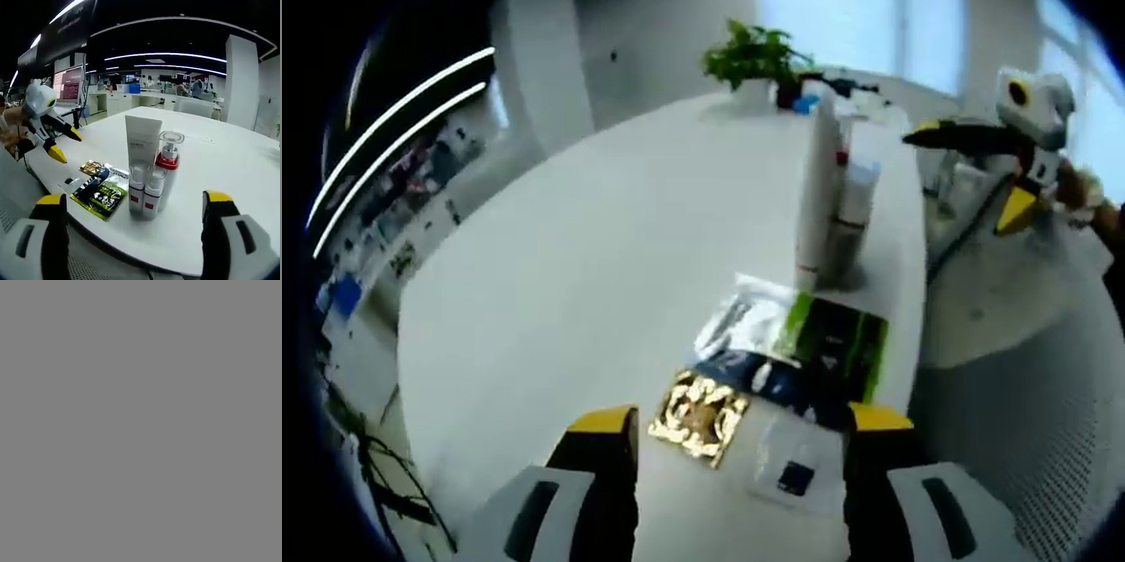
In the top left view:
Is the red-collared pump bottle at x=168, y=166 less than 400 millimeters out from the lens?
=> yep
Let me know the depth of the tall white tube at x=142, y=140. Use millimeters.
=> 193 millimeters
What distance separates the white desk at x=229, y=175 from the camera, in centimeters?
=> 32.2 centimeters
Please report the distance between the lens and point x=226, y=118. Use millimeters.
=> 2182 millimeters
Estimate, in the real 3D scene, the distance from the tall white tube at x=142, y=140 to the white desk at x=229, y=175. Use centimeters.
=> 34.8 centimeters
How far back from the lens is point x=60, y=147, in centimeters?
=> 44.9 centimeters
